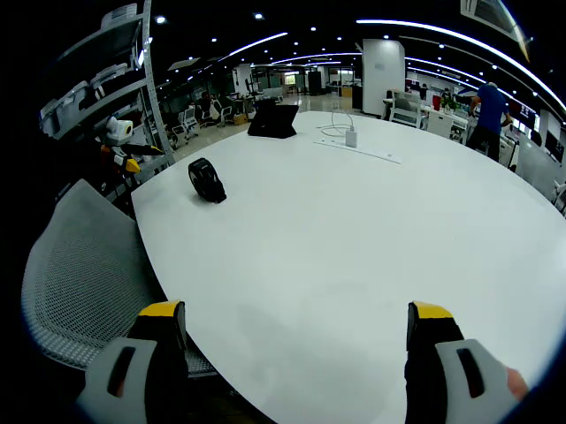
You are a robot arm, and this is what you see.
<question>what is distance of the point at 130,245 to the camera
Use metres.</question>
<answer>0.305 m</answer>
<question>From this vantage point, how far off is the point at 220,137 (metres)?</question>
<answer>3.671 m</answer>
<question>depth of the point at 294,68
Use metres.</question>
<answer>5.346 m</answer>
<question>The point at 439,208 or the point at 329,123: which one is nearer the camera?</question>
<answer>the point at 439,208</answer>
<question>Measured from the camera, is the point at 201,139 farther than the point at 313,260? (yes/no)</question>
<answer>yes</answer>
